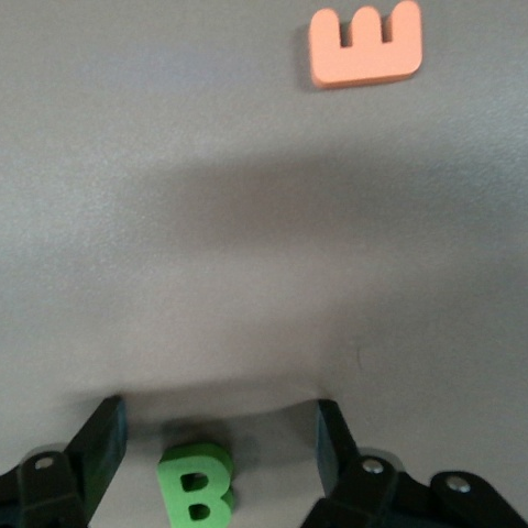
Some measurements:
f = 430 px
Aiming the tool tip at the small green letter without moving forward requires 0.8 centimetres left and 1.0 centimetres down.
